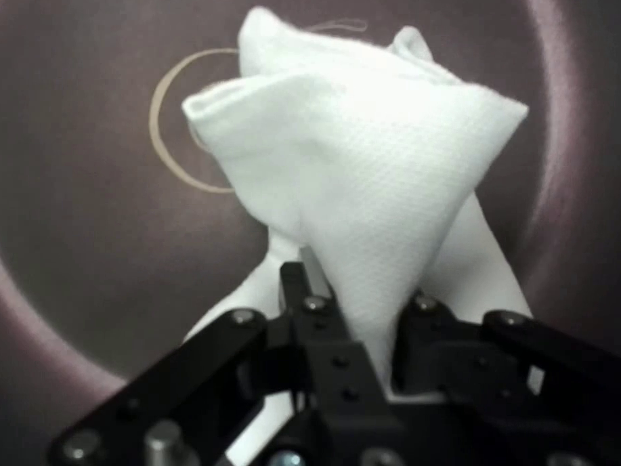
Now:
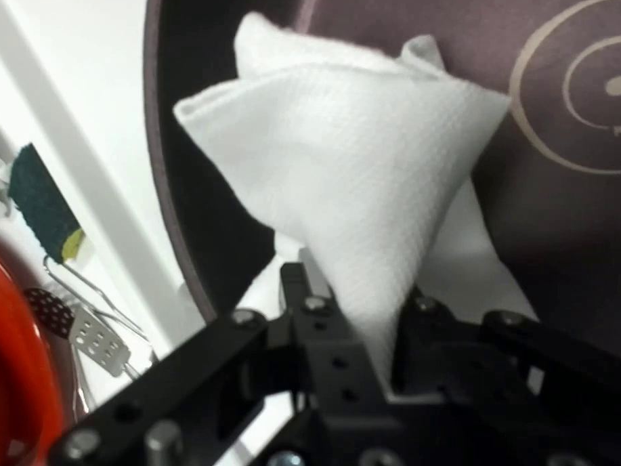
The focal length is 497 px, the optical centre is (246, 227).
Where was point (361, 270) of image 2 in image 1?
moved
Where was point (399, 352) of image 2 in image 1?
on the gripper
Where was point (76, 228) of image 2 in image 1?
out of view
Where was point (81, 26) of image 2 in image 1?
out of view
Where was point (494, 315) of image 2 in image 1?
on the gripper
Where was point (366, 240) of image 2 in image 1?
moved
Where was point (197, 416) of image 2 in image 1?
on the gripper
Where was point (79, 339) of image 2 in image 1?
out of view
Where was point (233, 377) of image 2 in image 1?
on the gripper
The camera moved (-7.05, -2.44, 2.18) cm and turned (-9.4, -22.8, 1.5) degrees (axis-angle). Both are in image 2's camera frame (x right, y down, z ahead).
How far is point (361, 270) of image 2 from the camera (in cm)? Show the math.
Same point in image 1: it moved, so can't triangulate
Depth ~ 12.9 cm
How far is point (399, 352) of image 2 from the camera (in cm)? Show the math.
Same point in image 1: it moves with the camera, so can't triangulate
Depth ~ 13.1 cm
